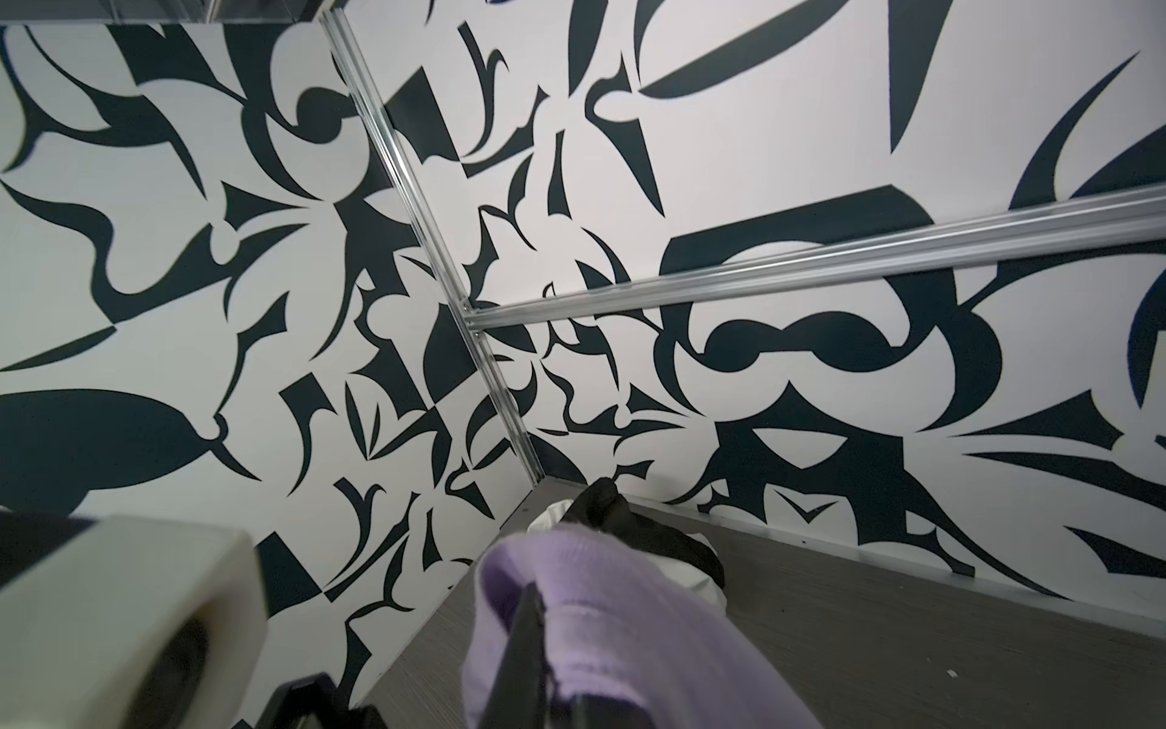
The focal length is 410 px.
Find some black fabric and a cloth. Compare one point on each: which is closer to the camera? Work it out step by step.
Black fabric: pixel (670, 540), depth ≈ 57.0 cm
Cloth: pixel (617, 639), depth ≈ 7.3 cm
Depths: 7.3 < 57.0
Closer: cloth
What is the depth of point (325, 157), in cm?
69.9
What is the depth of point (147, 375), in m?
0.540
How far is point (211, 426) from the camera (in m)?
0.589
